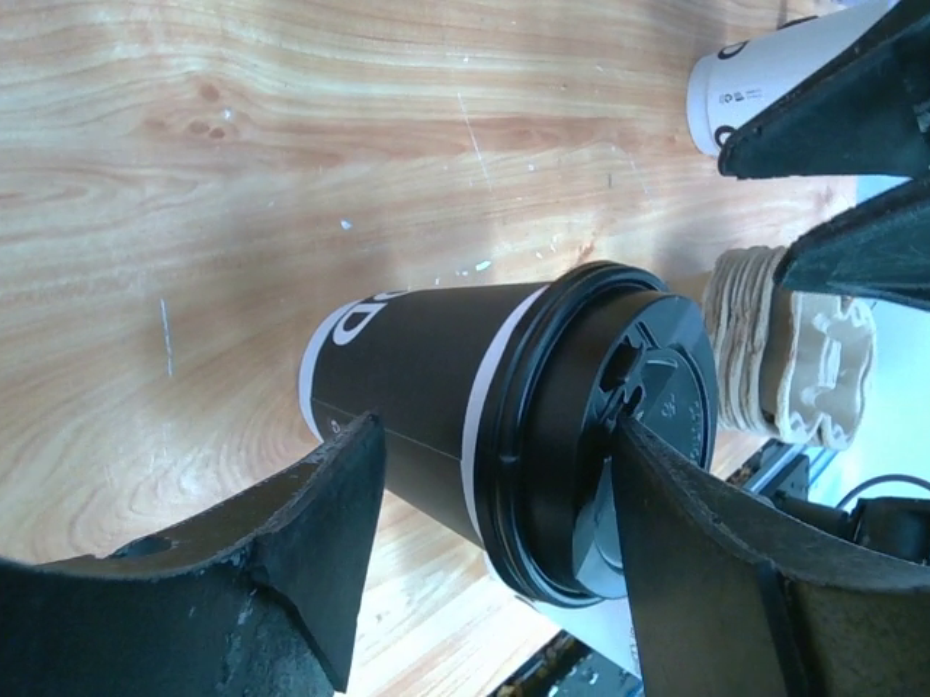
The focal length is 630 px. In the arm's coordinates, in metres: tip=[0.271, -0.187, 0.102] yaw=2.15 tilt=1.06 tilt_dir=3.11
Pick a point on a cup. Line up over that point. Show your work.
Cup: at (756, 68)
Going straight down, the gripper lands at: (498, 428)
Gap right in the image ~ 0.257 m
Gap up in the image ~ 0.162 m
Image right, in the arm's axes = (cos(yaw), sin(yaw)) = (cos(2.15), sin(2.15)) = (-0.547, 0.837)
Image up, in the arm's axes = (-sin(yaw), cos(yaw)) = (-0.837, -0.547)
Move = gap right * image right + gap up * image up = 0.257 * (-0.547, 0.837) + 0.162 * (-0.837, -0.547) = (-0.276, 0.126) m
Goal = tip + move = (0.271, -0.187) + (-0.276, 0.126) = (-0.005, -0.061) m
Length of the move = sqrt((-0.276)**2 + 0.126**2) = 0.303 m
Lined up before the move (within 0.02 m)? 0.303 >= 0.02, so no
